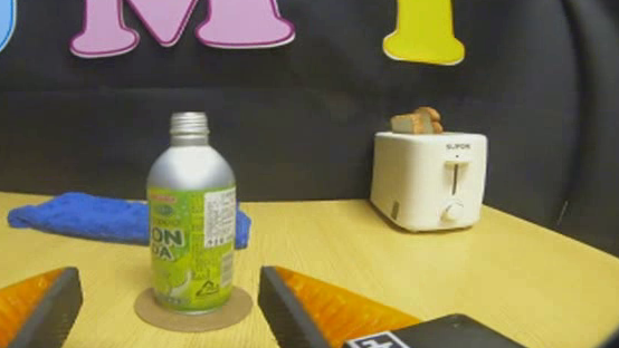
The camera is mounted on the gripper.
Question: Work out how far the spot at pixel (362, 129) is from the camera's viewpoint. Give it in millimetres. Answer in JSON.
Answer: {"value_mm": 644}

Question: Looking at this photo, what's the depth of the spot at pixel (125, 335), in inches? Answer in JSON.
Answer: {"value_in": 8.7}

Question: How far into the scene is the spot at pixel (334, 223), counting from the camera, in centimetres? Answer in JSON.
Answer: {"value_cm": 56.5}

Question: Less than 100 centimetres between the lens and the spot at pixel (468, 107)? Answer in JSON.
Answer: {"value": true}

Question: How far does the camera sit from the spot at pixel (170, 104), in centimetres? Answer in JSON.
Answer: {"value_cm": 54.7}

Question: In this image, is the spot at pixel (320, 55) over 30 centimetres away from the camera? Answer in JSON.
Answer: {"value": true}

